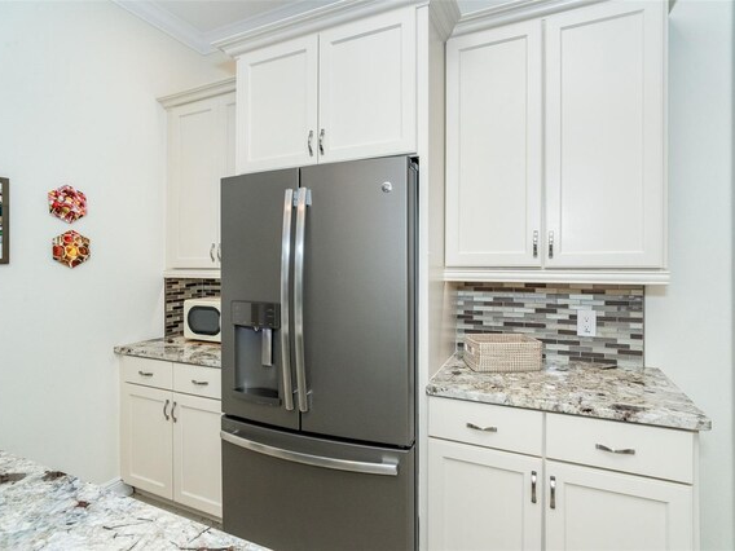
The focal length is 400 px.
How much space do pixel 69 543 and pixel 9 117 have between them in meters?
2.08

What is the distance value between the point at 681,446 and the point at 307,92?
1909 millimetres

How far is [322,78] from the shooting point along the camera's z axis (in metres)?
1.73

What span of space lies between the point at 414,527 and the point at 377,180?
1308 millimetres

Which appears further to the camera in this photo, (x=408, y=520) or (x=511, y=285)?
(x=511, y=285)

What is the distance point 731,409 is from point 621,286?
2.03 ft

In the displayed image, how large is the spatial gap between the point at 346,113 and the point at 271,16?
1410mm

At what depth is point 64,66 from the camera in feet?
6.87

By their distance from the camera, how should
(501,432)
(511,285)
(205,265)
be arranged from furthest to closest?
1. (205,265)
2. (511,285)
3. (501,432)

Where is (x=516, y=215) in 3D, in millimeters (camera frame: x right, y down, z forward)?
(649, -261, 1713)

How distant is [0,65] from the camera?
1.86 m

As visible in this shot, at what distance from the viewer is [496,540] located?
1.45 meters

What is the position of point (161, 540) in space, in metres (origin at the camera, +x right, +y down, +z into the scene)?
(-0.33, 0.43, 0.65)

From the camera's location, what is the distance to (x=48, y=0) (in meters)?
2.02

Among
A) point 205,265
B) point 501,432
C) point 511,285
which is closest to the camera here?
point 501,432

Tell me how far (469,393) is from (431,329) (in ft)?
0.93

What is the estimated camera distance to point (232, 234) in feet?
5.77

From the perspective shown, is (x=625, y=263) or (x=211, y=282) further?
(x=211, y=282)

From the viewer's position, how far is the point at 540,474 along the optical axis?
1.39m

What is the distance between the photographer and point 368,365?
1.50m

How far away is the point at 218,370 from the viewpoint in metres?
2.04

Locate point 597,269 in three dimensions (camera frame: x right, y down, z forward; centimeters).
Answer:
(94, -2, 160)

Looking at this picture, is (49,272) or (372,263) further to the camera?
(49,272)
